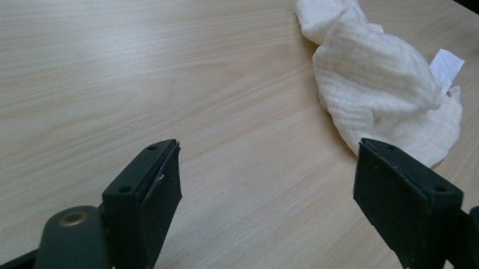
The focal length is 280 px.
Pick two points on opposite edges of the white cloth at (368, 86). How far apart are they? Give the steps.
Actual size ≈ 17.4 cm
Opposite edges: (300, 26), (444, 154)
Size in pixels = √((444 - 300)² + (154 - 26)²) = 193 px
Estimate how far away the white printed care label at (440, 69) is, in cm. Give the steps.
Actual size ≈ 2.7 cm
Opposite edges: (432, 64), (454, 77)
Size in pixels = √((454 - 432)² + (77 - 64)²) = 26 px
Depth = focal length × actual size / size in pixels = 280 × 2.7 / 26 = 29.1 cm
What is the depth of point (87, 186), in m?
0.141
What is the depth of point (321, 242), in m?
0.153
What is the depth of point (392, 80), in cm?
20.2
